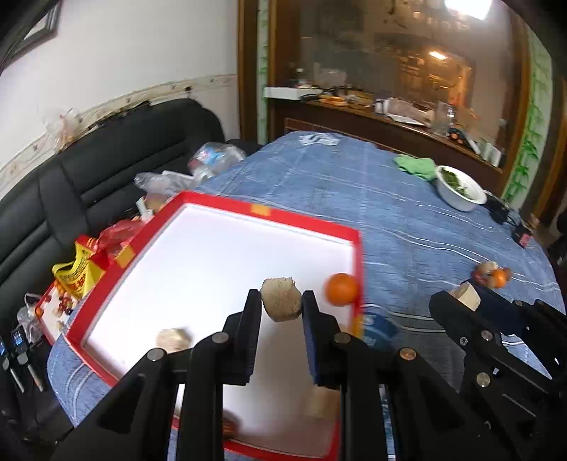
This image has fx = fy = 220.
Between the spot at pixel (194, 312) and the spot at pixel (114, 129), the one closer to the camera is the spot at pixel (194, 312).
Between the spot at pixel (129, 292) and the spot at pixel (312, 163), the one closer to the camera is the spot at pixel (129, 292).
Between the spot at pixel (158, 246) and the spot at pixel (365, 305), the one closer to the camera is the spot at pixel (365, 305).
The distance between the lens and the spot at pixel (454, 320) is 8.4 cm.
